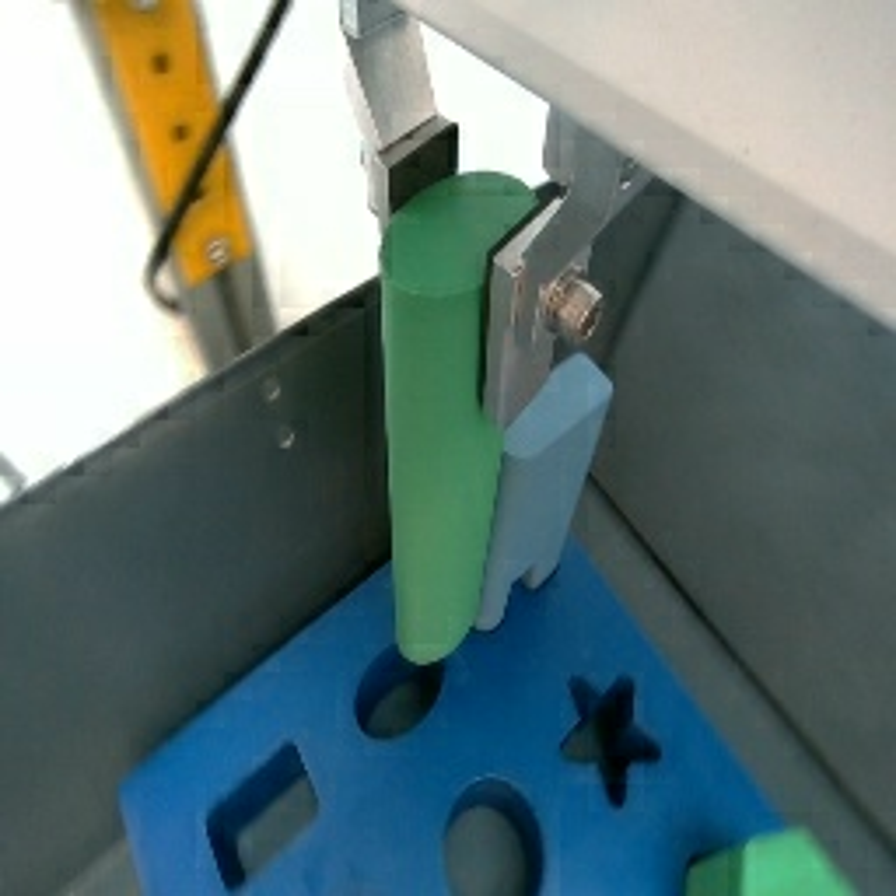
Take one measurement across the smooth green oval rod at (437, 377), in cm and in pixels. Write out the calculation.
Real size ~ 15.6 cm
Edge pixels: (402, 651), (464, 176)
Size in the image = sqrt((464 - 402)**2 + (651 - 176)**2) = 479 px
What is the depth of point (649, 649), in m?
0.270
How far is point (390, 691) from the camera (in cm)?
29.5
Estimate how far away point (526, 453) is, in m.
0.194
